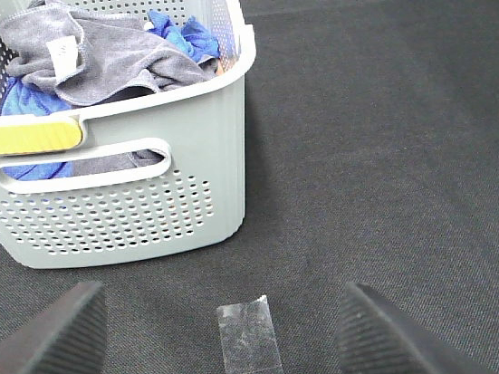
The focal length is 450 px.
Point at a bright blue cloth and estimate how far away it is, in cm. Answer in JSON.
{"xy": [186, 34], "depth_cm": 59.6}
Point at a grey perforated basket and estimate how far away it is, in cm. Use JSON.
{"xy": [118, 212], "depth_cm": 35.2}
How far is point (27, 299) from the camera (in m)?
0.404
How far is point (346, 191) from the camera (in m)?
0.462
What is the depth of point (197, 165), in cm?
33.0
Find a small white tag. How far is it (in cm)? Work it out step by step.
Pixel: (64, 53)
Endpoints: (53, 60), (77, 54)
Size in the image = √((77 - 53)² + (60 - 54)²) = 25 px
Physical size ≈ 2.5 cm
Depth = focal length × physical size / size in the image = 450 × 2.5 / 25 = 45.0 cm
